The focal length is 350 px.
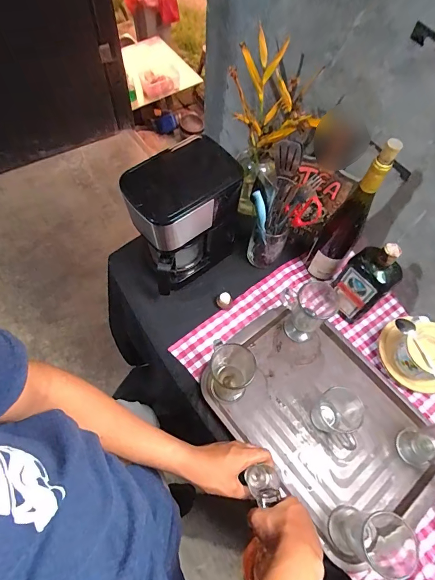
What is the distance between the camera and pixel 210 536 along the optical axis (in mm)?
1207

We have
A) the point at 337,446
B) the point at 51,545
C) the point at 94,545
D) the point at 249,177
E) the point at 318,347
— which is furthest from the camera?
the point at 249,177

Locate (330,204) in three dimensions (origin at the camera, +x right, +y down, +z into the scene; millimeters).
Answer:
(247, -186, 766)

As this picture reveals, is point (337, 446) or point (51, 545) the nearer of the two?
point (51, 545)

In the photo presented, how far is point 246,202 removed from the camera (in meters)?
0.960

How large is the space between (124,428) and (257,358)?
352 millimetres

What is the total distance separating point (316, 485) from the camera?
62.7cm

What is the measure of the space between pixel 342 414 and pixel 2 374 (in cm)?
57.7

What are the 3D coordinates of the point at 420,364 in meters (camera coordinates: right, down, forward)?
(0.366, 0.134, 0.636)

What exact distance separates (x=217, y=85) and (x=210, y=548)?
1.469 metres

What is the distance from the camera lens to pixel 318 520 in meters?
0.608

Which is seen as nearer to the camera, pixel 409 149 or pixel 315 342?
pixel 409 149

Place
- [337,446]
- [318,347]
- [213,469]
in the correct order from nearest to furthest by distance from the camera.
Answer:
[213,469]
[337,446]
[318,347]

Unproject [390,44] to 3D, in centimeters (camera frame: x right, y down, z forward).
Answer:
(26.3, -37.4, 53.6)

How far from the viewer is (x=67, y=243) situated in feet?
5.595

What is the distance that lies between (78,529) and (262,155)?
2.329 ft

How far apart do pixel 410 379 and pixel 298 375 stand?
0.215 meters

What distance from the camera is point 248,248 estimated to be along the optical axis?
822mm

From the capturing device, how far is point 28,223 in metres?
1.758

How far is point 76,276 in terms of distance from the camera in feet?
5.292

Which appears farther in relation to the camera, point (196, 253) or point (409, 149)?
point (196, 253)

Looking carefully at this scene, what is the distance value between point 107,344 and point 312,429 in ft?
3.342

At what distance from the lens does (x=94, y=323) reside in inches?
58.44
